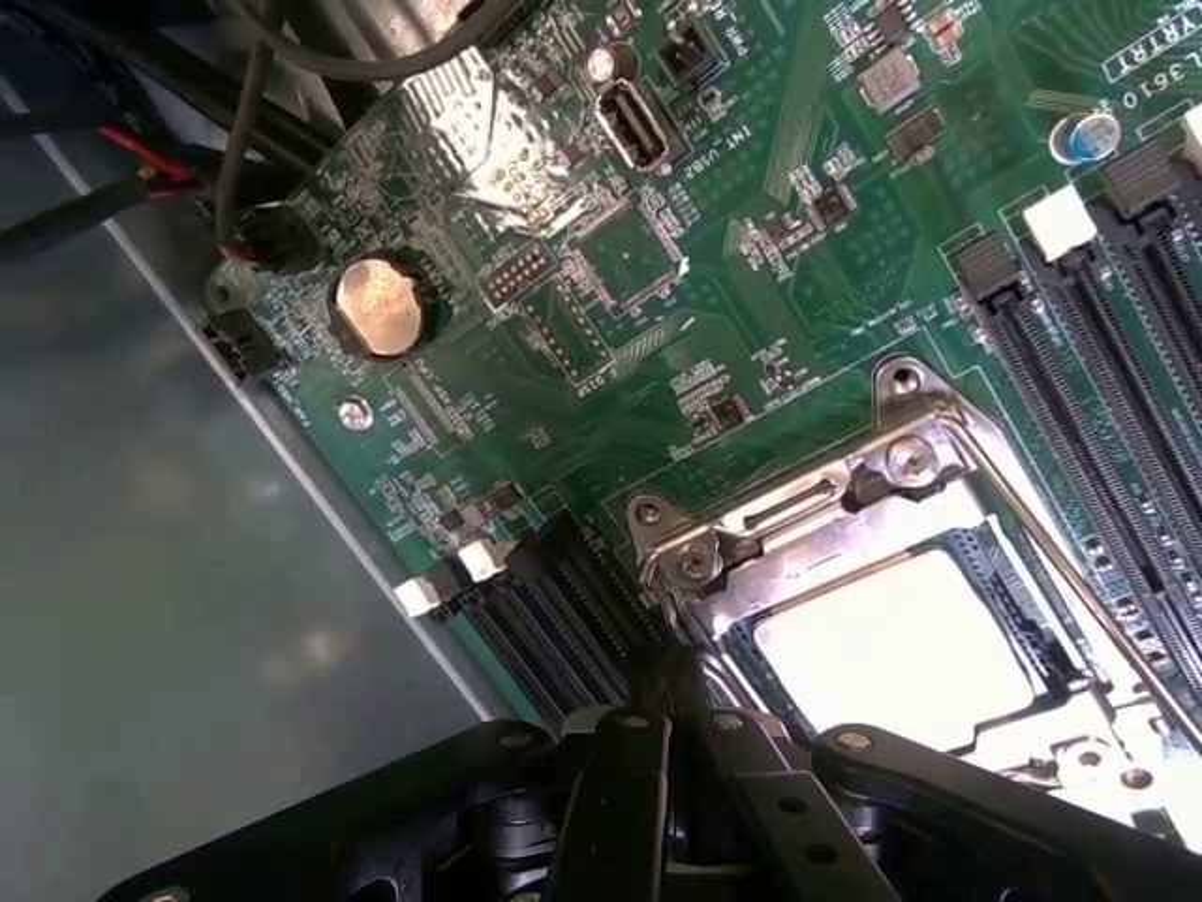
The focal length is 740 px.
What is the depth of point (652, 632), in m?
0.165
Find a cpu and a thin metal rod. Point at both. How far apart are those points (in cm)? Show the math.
Cpu: pixel (902, 641), depth ≈ 14.1 cm
Thin metal rod: pixel (1109, 630), depth ≈ 13.3 cm
Difference across the image ≈ 3.5 cm
Depth difference = 14.1 - 13.3 = 0.8 cm
Total distance = sqrt(difference across the image^2 + depth difference^2) = sqrt(3.5^2 + 0.8^2) = 3.6 cm
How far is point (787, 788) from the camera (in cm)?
8.8
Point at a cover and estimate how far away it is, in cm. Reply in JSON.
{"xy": [827, 510], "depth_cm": 13.7}
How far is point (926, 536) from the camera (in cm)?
13.2
